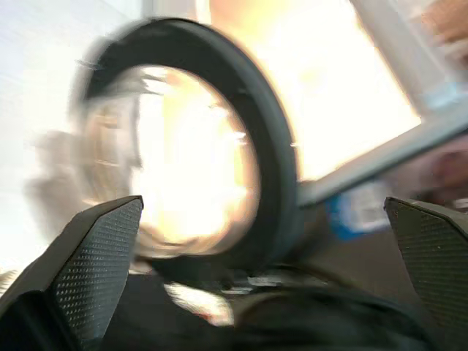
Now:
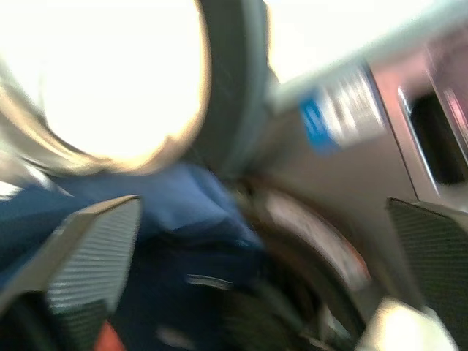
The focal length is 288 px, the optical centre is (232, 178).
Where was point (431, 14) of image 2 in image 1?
[419, 143]
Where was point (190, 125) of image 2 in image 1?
[243, 222]
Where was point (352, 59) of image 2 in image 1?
[365, 172]
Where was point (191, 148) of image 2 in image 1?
[244, 239]
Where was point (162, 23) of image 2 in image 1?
[225, 157]
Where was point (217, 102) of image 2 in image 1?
[262, 207]
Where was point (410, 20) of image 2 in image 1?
[405, 147]
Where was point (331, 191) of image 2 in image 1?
[358, 277]
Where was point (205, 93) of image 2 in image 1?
[253, 201]
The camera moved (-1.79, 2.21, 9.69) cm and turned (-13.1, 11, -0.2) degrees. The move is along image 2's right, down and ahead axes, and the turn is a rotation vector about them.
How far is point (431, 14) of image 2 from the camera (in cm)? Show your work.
Match in image 1: (419, 143)
Lens distortion: small
With the camera's turn undone = (419, 143) rotated by (13.1, -11, 0.2) degrees = (356, 81)
Shift in x = 356 − 431 = -75 px
Pixels from centre = 356 − 232 = 124 px
Depth = (focal length × move right − pixels from centre × move ahead) ÷ shift = (288 × (-1.79) − 124 × 9.69) ÷ (-75) = (-515.52 − 1201.56) ÷ (-75) = -1717.08 ÷ (-75) = 22.9 cm
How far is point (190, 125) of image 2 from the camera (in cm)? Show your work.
Match in image 1: (243, 222)
Lens distortion: small
With the camera's turn undone = (243, 222) rotated by (13.1, -11, 0.2) degrees = (187, 156)
Shift in y = 156 − 125 = 31 px
Pixels from centre = 156 − 178 = -22 px
Depth = (focal length × move down − pixels from centre × move ahead) ÷ shift = (288 × 2.21 − (-22) × 9.69) ÷ 31 = (636.48 − (-213.18)) ÷ 31 = 849.66 ÷ 31 = 27.4 cm
